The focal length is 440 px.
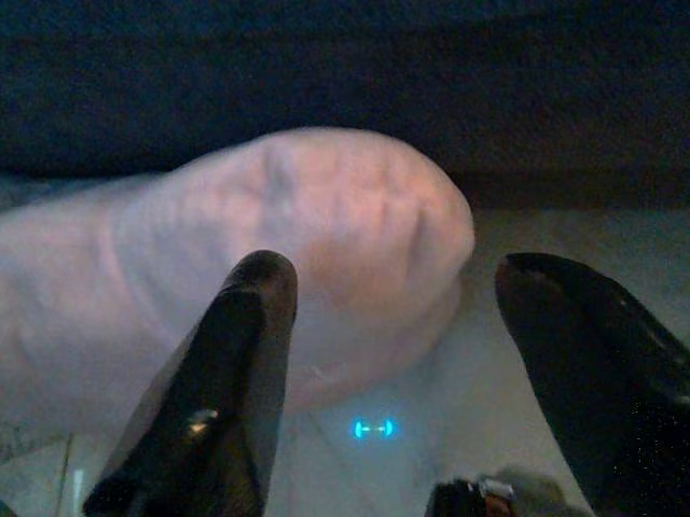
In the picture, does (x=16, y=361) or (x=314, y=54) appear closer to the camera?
(x=314, y=54)

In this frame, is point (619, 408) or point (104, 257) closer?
point (619, 408)

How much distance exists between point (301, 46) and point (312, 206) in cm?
4.7

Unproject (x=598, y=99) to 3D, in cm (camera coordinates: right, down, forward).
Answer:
(8.2, -4.9, 13.8)

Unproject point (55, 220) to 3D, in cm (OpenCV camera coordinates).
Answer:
(-12.2, -1.4, 18.3)

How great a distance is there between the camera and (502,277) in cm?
10.1

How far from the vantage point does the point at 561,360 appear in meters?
0.08

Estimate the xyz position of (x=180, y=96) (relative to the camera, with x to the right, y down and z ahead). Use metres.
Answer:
(-0.056, -0.054, 0.149)

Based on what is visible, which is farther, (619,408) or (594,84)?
(594,84)

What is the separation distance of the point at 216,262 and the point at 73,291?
70mm

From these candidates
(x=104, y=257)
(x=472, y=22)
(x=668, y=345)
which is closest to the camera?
(x=668, y=345)

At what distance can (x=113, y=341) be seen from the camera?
17.7 centimetres

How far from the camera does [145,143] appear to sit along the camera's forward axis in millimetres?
176

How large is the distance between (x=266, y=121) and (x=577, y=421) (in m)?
0.13

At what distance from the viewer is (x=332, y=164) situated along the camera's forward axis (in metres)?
0.14

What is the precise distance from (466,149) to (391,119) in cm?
3.3

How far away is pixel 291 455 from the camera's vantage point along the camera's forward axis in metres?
0.47

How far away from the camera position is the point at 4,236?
7.22 inches

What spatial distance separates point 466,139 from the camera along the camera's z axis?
158mm

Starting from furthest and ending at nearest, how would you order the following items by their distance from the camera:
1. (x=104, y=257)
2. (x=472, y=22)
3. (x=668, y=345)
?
(x=104, y=257) > (x=472, y=22) > (x=668, y=345)

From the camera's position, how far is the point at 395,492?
0.44 m

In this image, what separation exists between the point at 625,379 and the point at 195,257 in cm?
12.9

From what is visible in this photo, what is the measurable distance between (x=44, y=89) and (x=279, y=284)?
0.430ft
